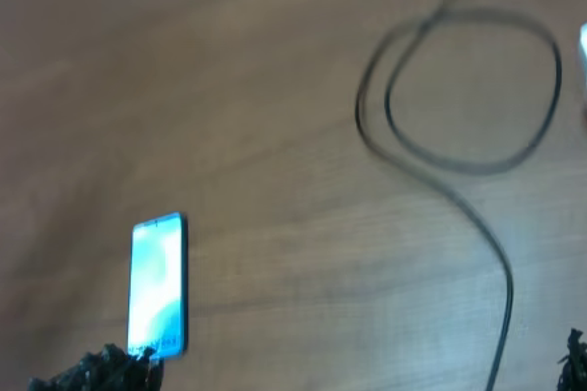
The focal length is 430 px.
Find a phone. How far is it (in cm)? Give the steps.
Location: (160, 247)
Edges: (158, 218), (158, 358)
Apparent size = 358 − 218 = 140 px
Physical size ≈ 16.0 cm
Distance = focal length × physical size ÷ apparent size = 430 × 16.0 ÷ 140 = 49.1 cm
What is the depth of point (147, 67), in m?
0.625
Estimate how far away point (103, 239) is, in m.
0.543
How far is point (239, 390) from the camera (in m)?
0.420
